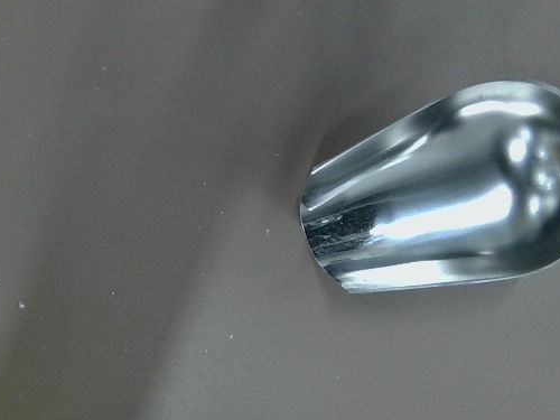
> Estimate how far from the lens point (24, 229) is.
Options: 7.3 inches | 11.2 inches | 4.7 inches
11.2 inches
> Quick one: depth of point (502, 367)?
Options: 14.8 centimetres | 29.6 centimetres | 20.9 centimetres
29.6 centimetres
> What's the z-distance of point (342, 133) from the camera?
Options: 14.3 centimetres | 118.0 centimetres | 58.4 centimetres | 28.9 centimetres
28.9 centimetres
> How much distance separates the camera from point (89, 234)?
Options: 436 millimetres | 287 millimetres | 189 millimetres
287 millimetres
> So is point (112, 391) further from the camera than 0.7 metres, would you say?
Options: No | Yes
No
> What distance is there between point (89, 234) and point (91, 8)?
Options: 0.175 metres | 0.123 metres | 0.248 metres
0.123 metres
